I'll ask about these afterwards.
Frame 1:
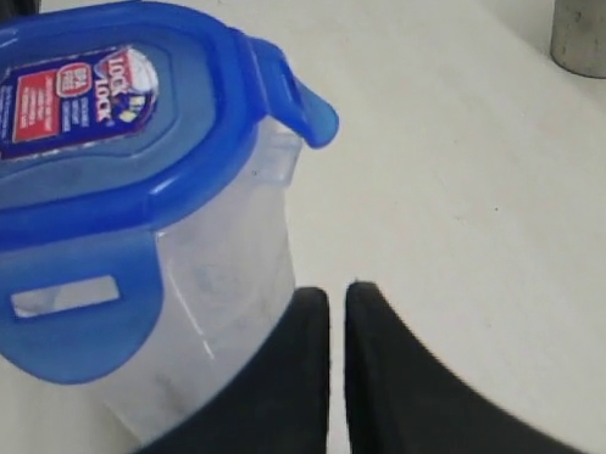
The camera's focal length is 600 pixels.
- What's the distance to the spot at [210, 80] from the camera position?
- 135 millimetres
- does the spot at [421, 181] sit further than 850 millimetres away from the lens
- No
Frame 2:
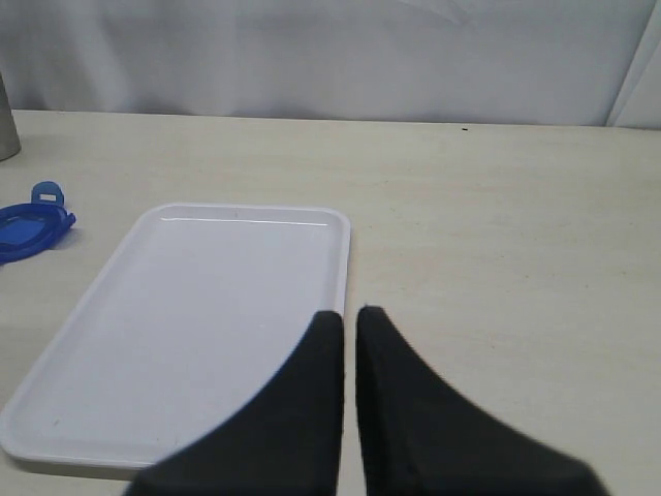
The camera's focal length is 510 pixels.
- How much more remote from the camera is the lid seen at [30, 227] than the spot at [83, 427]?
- 172 millimetres
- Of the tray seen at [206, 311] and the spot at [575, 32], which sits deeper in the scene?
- The spot at [575, 32]
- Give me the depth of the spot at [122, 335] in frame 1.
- 127 millimetres
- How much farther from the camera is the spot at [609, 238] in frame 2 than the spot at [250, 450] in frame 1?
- 416 millimetres
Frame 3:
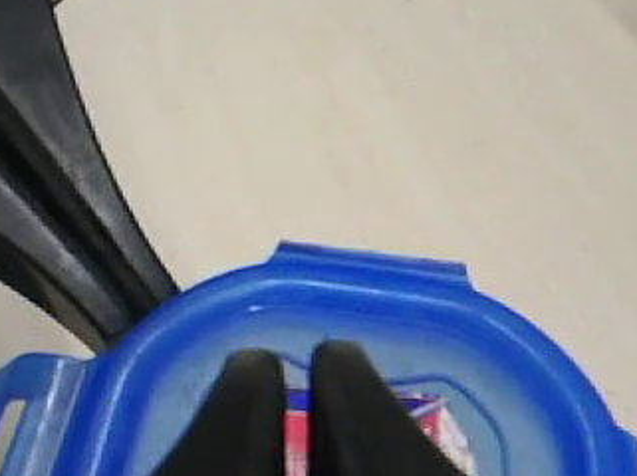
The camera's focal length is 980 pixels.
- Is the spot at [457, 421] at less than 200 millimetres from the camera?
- Yes
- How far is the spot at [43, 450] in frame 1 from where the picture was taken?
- 278 millimetres
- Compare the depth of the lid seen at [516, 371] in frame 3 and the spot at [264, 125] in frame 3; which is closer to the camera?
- The lid seen at [516, 371] in frame 3
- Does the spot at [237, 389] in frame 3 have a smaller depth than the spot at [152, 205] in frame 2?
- Yes
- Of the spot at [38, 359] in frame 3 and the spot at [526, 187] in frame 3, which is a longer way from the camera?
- The spot at [526, 187] in frame 3
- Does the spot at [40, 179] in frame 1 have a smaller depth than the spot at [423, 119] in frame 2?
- Yes
